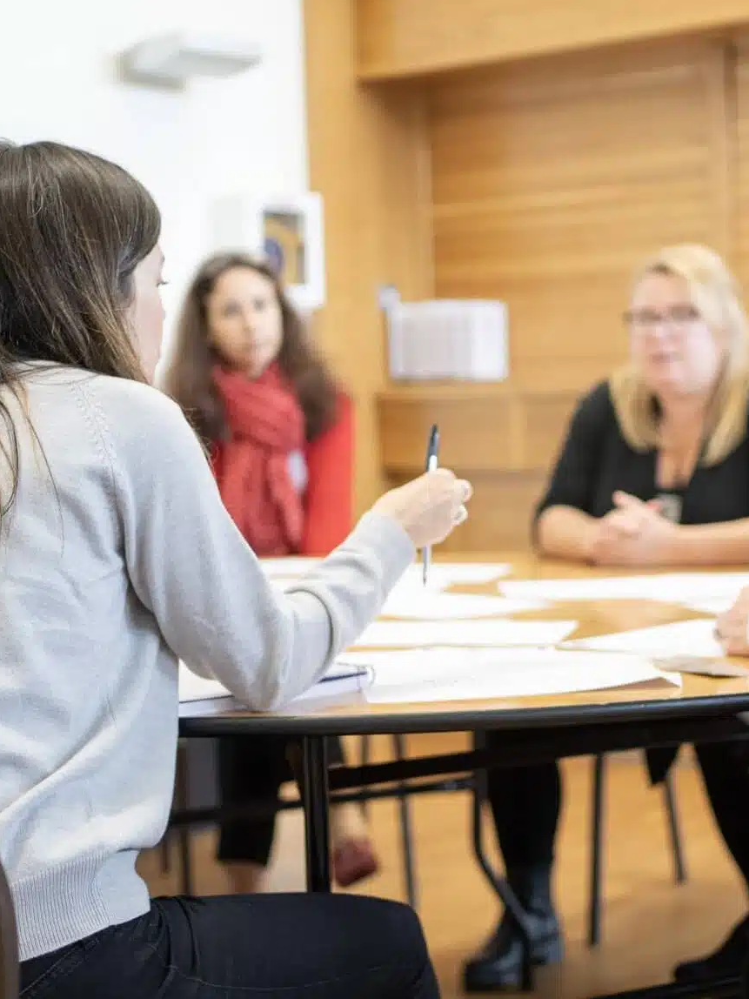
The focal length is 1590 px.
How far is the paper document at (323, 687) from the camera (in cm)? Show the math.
Edge pixels: (178, 685), (368, 682)
Actual size ≈ 18.2 cm
Size in pixels = sqrt((368 - 178)^2 + (685 - 682)^2) = 190 px
Depth = focal length * actual size / size in pixels = 1590 * 18.2 / 190 = 152.3 cm
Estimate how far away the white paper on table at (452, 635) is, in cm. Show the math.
Edge pixels: (362, 632), (574, 631)
Actual size ≈ 24.4 cm
Size in pixels = sqrt((574 - 362)^2 + (632 - 631)^2) = 212 px
Depth = focal length * actual size / size in pixels = 1590 * 24.4 / 212 = 183.0 cm
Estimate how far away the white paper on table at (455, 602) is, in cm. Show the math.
Edge pixels: (383, 605), (548, 605)
Actual size ≈ 21.5 cm
Size in pixels = 548 - 383 = 165 px
Depth = focal length * actual size / size in pixels = 1590 * 21.5 / 165 = 207.2 cm
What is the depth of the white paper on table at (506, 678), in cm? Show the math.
Edge pixels: (370, 674), (665, 674)
Actual size ≈ 29.0 cm
Size in pixels = 665 - 370 = 295 px
Depth = focal length * actual size / size in pixels = 1590 * 29.0 / 295 = 156.3 cm
